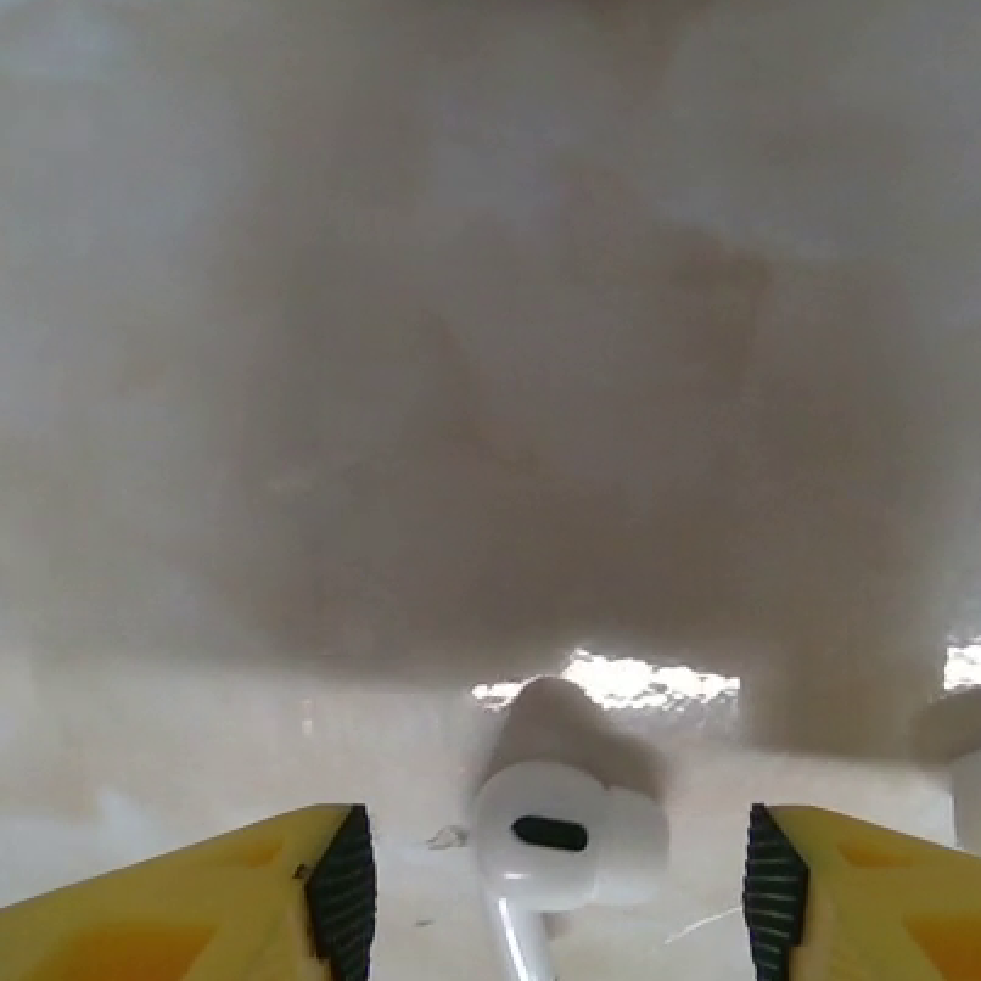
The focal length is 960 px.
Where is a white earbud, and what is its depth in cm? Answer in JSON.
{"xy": [563, 843], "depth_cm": 9.8}
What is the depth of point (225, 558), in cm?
10.7
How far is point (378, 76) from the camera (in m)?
0.088
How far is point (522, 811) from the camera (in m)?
0.098
